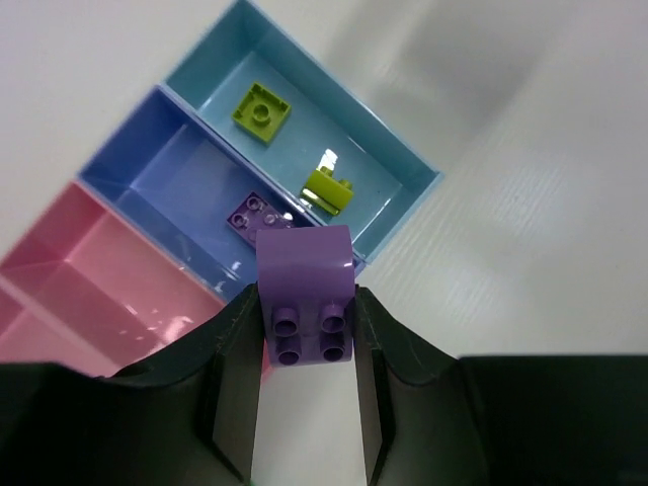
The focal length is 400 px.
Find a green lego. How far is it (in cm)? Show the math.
Position in the image: (261, 111)
Edges: (242, 99), (280, 126)
Span in pixels = √((280 - 242)² + (126 - 99)²) = 47 px
Actual span ≈ 3.3 cm
Distance = focal length · actual span / span in pixels = 400 · 3.3 / 47 = 28.1 cm
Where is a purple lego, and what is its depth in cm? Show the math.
Position in the image: (307, 275)
Edges: (260, 298), (354, 293)
Span in pixels = √((354 - 260)² + (298 - 293)²) = 94 px
Actual span ≈ 3.1 cm
Distance = focal length · actual span / span in pixels = 400 · 3.1 / 94 = 13.2 cm
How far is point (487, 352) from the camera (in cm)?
33.1
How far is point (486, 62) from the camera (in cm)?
32.0
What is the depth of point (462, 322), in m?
0.328
